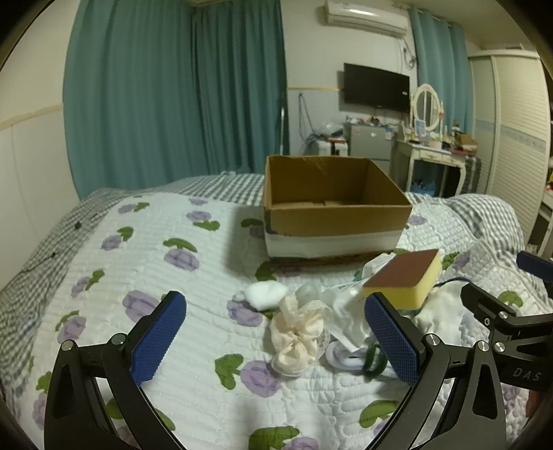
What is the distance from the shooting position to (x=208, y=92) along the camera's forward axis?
1.793 m

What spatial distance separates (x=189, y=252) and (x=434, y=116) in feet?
8.334

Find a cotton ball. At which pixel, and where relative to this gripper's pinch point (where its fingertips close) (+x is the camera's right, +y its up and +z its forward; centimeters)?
(266,295), offset (-1.0, -4.7, 13.7)

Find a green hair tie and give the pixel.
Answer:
(373, 360)

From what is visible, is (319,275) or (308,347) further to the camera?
(319,275)

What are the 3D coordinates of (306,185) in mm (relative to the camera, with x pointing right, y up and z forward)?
(67, 97, 438)

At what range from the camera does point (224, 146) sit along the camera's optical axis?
2133mm

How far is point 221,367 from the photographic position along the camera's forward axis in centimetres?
17.7

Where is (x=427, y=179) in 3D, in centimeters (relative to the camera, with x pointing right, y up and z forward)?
(167.3, 57.4, 183.6)

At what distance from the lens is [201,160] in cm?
204.6

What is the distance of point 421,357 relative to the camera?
0.171ft

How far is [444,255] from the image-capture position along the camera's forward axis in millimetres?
302

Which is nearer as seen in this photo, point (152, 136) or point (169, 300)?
point (169, 300)

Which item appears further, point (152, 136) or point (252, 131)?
point (252, 131)

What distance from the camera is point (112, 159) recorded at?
908 millimetres

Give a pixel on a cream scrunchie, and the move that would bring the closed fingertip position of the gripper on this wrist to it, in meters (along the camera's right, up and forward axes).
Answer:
(299, 332), offset (0.026, -0.072, 0.076)

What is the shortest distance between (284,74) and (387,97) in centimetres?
104.5

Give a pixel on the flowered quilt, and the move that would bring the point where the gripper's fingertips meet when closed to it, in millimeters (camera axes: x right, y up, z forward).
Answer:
(156, 277), offset (-146, -21, 100)

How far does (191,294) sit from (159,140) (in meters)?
1.515

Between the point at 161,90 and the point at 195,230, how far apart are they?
1.569 meters

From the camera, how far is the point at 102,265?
0.742 feet

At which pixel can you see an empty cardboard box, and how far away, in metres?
(331, 210), 0.266 metres
